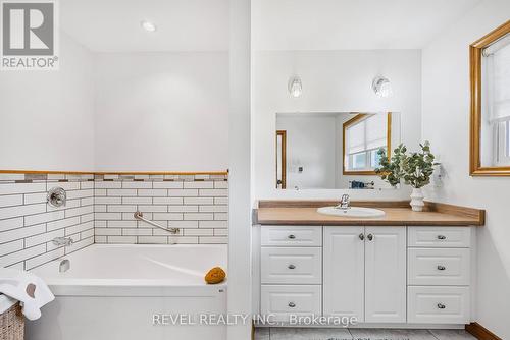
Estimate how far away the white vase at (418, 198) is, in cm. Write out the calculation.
Edge pixels: (417, 188), (417, 211)
True size: about 21.0 cm
Size in the image = 211 - 188 = 23 px
Focal length: about 280 px
Distance = focal length * true size / size in the image = 280 * 21.0 / 23 = 255.7 cm
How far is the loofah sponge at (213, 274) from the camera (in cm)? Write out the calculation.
Edge pixels: (204, 276), (226, 276)
True size: about 13.6 cm
Size in the image = 226 - 204 = 22 px
Distance = focal length * true size / size in the image = 280 * 13.6 / 22 = 173.1 cm
